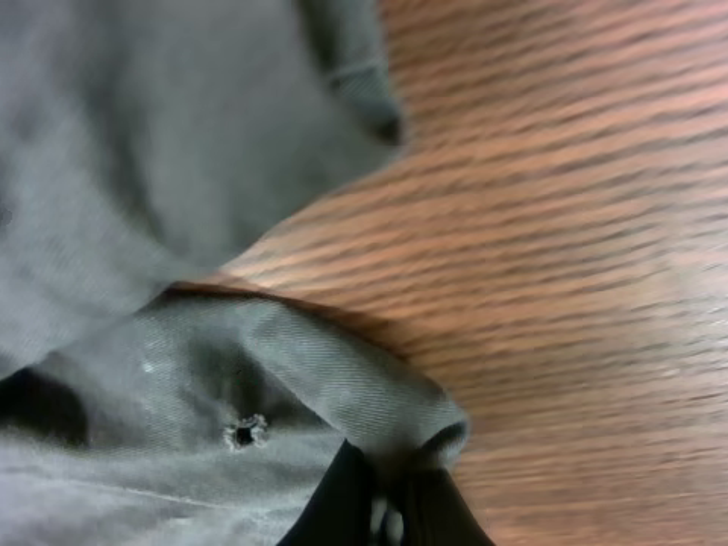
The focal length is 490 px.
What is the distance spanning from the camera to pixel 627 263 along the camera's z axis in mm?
77

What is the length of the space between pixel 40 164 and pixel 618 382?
0.102 m

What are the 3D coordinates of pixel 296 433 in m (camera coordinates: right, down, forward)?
(-0.013, 0.031, 0.095)

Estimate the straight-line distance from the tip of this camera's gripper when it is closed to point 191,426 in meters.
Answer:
0.037

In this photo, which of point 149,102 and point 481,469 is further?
point 481,469

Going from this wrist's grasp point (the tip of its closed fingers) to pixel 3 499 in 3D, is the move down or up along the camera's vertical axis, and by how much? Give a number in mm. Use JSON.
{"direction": "down", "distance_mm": 18}

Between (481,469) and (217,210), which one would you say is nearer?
(217,210)

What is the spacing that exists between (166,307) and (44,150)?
3.0cm

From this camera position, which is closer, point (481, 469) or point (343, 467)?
point (343, 467)

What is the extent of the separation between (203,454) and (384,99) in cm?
7.6

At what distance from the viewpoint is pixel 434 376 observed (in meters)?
0.090

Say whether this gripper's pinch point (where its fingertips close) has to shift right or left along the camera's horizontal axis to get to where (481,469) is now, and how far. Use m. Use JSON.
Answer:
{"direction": "right", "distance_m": 0.020}

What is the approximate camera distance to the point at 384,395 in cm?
8.4

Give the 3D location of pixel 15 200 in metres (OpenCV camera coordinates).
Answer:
(-0.055, -0.011, 0.079)

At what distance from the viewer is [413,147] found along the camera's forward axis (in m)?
0.072

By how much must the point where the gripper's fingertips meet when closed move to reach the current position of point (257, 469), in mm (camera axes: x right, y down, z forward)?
(-25, 5, 6)

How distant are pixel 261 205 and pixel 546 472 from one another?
7.6cm

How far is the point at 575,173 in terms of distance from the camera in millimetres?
71

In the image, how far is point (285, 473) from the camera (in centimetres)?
10.0

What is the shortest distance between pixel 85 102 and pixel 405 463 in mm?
72

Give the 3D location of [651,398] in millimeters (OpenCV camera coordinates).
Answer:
(53, 23, 87)

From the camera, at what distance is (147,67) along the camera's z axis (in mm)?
69

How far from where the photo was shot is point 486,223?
76 mm

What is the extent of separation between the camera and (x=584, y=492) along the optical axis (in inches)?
3.90

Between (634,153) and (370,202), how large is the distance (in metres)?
0.039
